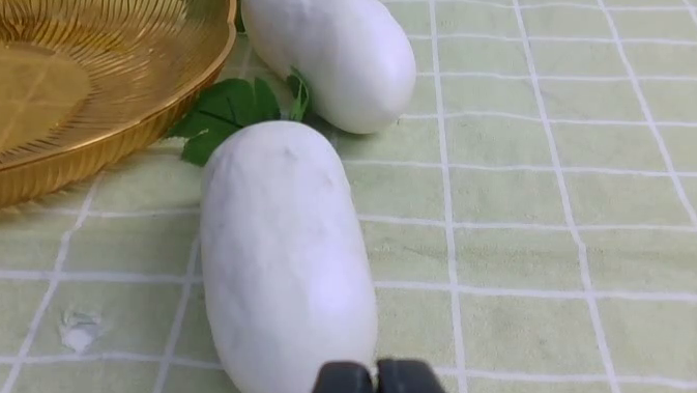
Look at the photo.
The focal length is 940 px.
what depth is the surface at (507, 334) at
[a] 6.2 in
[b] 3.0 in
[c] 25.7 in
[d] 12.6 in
[d] 12.6 in

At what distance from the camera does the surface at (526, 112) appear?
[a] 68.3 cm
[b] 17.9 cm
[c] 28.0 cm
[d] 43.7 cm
[d] 43.7 cm

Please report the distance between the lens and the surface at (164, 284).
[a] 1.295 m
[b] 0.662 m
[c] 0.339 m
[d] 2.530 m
[c] 0.339 m

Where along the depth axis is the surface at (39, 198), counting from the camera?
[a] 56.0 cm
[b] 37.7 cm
[b] 37.7 cm

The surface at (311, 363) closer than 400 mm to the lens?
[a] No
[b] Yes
[b] Yes

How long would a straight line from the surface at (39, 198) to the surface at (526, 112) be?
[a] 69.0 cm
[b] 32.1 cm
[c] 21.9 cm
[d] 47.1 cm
[c] 21.9 cm

